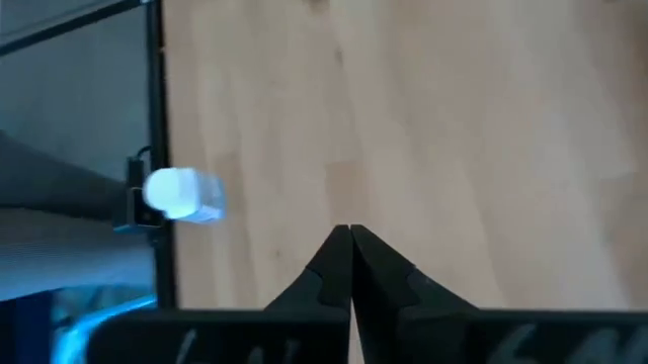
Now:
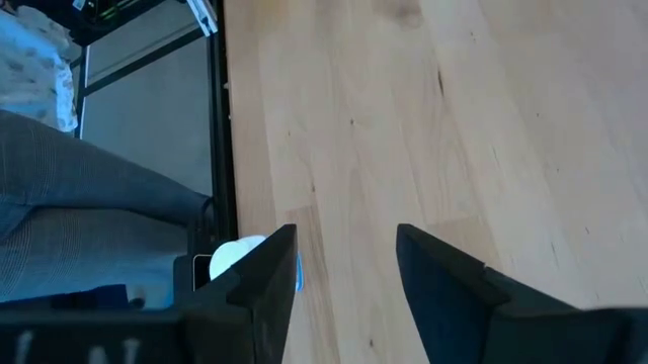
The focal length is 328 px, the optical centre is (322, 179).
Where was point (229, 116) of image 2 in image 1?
[164, 78]
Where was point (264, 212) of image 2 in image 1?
[196, 157]
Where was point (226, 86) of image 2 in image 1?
[162, 50]
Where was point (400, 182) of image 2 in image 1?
[305, 132]
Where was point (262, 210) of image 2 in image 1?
[193, 157]
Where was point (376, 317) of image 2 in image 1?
[282, 235]
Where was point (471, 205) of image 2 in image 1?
[355, 148]
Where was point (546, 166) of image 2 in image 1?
[406, 120]
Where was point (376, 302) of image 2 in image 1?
[283, 223]
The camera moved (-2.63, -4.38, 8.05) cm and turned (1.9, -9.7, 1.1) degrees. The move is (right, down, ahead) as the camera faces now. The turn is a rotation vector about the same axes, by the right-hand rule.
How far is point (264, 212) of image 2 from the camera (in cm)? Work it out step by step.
Same point in image 1: (196, 157)
Lens distortion: small
Without the rotation = (196, 157) rotated by (-1.9, 9.7, -1.1) degrees = (256, 171)
Parallax in y = 171 − 212 = -41 px
Pixels from centre = 171 − 179 = -8 px
Depth = (focal length × move down − pixels from centre × move ahead) ÷ parallax = (328 × (-4.38) − (-8) × 8.05) ÷ (-41) = (-1436.64 − (-64.4)) ÷ (-41) = -1372.24 ÷ (-41) = 33.5 cm
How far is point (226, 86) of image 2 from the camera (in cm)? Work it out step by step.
Same point in image 1: (162, 50)
Lens distortion: small
Without the rotation = (162, 50) rotated by (-1.9, 9.7, -1.1) degrees = (225, 72)
Parallax in y = 72 − 86 = -14 px
Pixels from centre = 72 − 179 = -107 px
Depth = (focal length × move down − pixels from centre × move ahead) ÷ parallax = (328 × (-4.38) − (-107) × 8.05) ÷ (-14) = (-1436.64 − (-861.35)) ÷ (-14) = -575.29 ÷ (-14) = 41.1 cm
